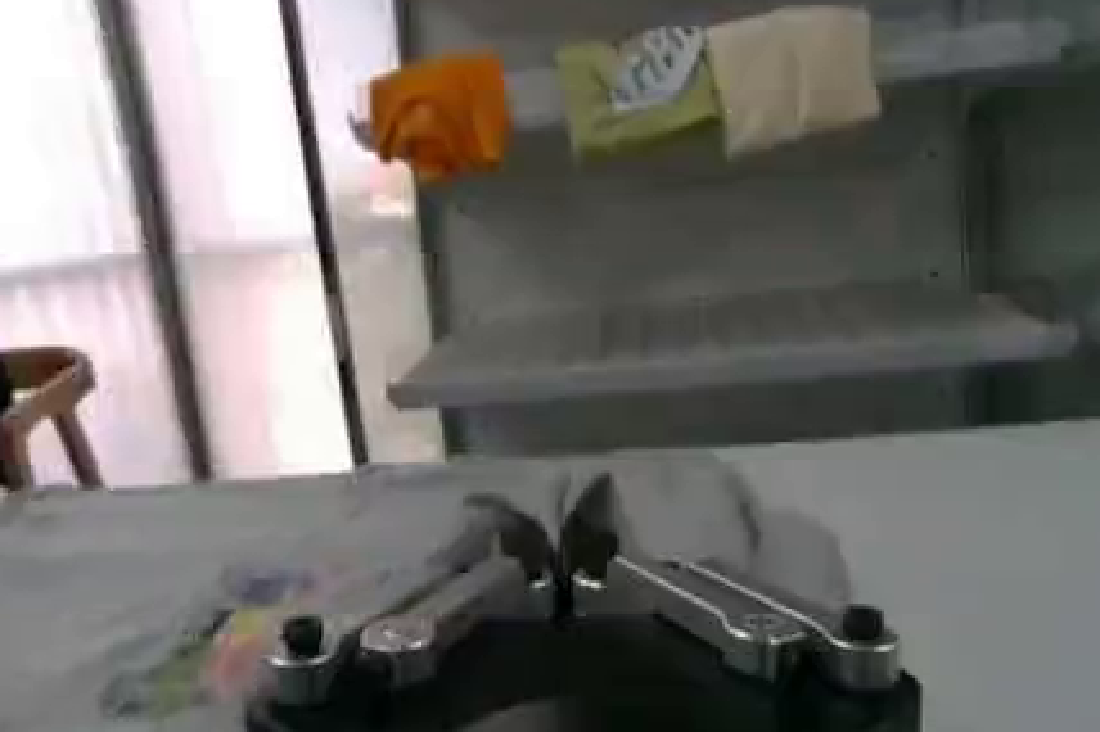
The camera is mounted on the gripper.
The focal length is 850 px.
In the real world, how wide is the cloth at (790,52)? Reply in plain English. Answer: 0.188 metres
